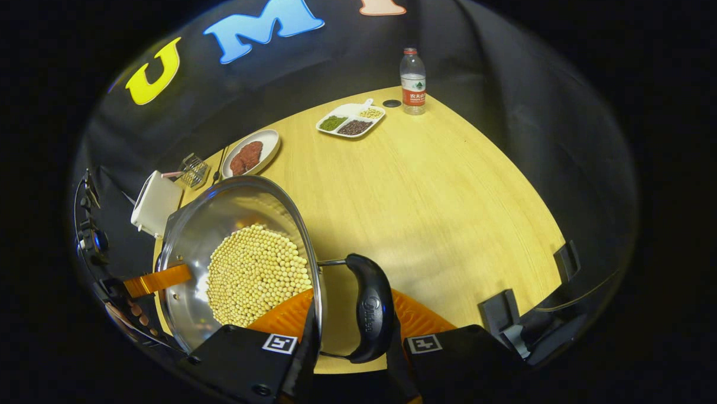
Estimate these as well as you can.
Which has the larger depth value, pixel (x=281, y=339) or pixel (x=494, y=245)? pixel (x=494, y=245)
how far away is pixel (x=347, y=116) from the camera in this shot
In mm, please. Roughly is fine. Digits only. 471
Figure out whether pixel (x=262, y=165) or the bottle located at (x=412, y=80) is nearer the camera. bottle located at (x=412, y=80)
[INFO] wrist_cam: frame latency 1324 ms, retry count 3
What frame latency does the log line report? 1324 ms
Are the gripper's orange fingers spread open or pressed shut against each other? Spread open
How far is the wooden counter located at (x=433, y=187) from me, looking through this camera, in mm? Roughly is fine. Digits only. 305
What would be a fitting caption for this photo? A gripper reaches over a wooden table with a metal pan full of pale yellow, bean-like pieces and dishes of food behind it.
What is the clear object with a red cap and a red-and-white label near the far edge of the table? It is a plastic bottle.
